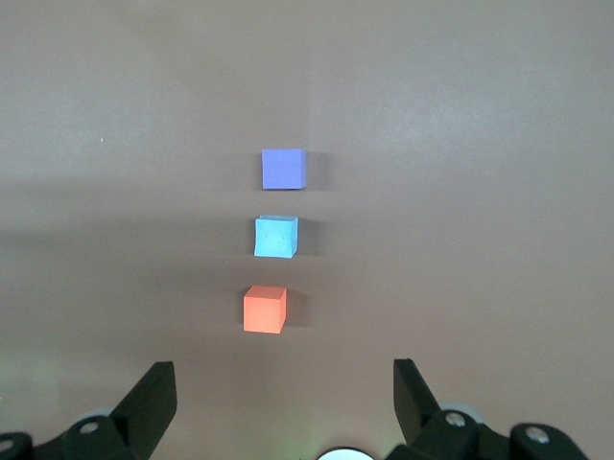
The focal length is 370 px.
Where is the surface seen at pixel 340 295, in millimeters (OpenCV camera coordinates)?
(54, 113, 655)

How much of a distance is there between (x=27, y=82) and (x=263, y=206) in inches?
18.85

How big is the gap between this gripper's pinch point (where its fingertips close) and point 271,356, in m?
0.563

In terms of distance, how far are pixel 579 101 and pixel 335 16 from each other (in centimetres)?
38.9

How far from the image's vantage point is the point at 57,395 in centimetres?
77.9

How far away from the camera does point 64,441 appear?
0.099 metres

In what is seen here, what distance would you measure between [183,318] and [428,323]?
17.71 inches

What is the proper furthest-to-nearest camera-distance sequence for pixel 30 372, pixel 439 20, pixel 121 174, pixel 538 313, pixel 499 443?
pixel 30 372 > pixel 121 174 > pixel 538 313 > pixel 439 20 > pixel 499 443

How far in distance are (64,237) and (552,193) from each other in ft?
2.829

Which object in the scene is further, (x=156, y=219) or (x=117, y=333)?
(x=117, y=333)

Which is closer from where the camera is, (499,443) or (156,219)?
(499,443)

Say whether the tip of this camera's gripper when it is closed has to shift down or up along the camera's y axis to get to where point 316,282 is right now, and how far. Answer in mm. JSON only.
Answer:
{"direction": "down", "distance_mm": 30}

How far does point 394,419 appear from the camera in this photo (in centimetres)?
68.6

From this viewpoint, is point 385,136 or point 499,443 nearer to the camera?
point 499,443

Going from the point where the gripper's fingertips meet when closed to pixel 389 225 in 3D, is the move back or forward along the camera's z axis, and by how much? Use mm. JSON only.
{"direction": "forward", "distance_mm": 456}

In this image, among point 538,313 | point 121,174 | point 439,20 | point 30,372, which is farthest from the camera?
point 30,372

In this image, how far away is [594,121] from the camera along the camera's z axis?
550 millimetres

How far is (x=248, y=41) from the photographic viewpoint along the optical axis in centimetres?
59.4

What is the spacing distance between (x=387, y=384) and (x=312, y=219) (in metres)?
0.332

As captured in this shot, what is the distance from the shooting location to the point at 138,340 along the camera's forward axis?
0.727 metres

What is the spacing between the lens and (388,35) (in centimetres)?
56.5

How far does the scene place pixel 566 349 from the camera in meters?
0.619

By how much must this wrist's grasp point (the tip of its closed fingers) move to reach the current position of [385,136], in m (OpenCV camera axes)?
(0.132, -0.212, 0.430)

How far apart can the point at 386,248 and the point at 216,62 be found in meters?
0.418

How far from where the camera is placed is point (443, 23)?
552 mm

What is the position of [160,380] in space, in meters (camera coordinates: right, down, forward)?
(-0.054, 0.055, 0.135)

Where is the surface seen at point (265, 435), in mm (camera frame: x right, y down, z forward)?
(-87, 404, 730)
